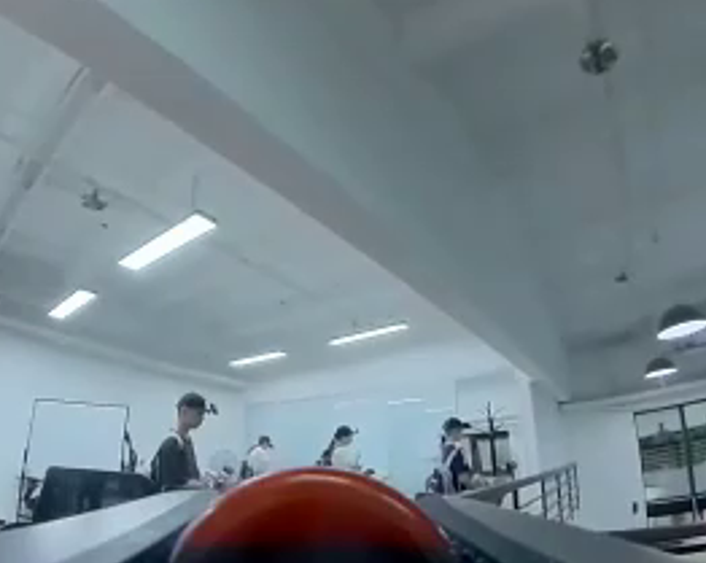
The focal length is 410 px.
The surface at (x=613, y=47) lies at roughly 161 centimeters from the camera.
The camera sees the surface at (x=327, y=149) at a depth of 148 centimeters.
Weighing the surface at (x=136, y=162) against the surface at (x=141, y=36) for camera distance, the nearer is the surface at (x=141, y=36).
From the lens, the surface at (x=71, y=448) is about 355 centimeters away.
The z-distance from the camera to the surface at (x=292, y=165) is 137 centimeters.
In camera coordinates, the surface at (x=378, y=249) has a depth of 191 centimeters.
